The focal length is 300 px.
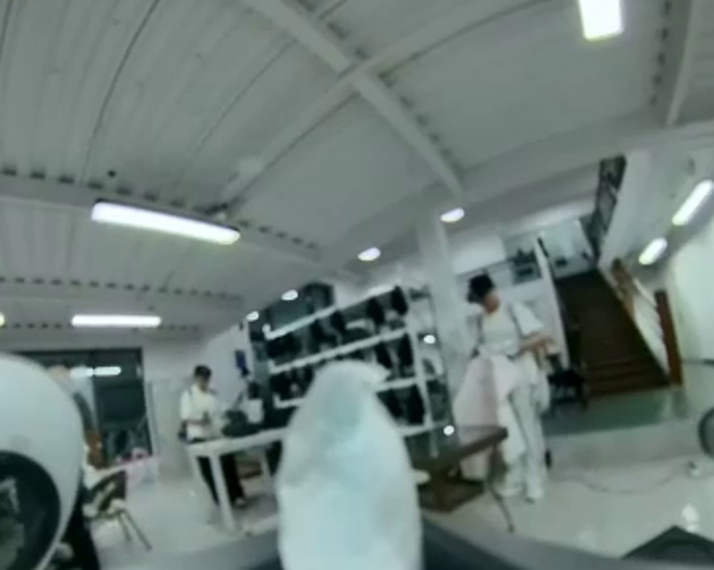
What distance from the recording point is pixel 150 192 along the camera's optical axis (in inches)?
91.86

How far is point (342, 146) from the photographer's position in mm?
2417

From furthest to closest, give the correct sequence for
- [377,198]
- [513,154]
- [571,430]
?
[377,198] > [513,154] > [571,430]

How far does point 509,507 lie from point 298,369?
240.8 centimetres

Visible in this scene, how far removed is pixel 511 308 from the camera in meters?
1.980

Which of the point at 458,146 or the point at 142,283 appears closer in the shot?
the point at 458,146

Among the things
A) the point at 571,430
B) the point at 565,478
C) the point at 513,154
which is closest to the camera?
the point at 565,478

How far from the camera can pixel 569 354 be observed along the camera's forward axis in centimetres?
340.4

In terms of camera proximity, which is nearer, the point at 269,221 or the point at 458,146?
the point at 458,146

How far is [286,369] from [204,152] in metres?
2.236

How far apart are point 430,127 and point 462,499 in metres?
2.606

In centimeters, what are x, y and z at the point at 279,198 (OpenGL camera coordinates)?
(-73.4, 83.9, -287.4)

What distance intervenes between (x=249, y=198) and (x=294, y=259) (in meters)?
1.035

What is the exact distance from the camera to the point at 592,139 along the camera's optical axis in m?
2.145

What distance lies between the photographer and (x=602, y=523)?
972mm

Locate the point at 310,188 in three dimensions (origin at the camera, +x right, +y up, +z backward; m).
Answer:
(-0.430, 0.909, -2.834)

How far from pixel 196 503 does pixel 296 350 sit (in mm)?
2199

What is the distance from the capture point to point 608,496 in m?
1.215

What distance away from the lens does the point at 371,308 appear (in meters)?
2.650

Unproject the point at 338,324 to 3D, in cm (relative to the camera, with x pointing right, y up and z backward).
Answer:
(-18.3, -37.3, -284.7)

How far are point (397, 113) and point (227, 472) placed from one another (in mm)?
3457

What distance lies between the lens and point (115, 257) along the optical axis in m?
2.954

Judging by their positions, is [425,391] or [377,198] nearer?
[425,391]
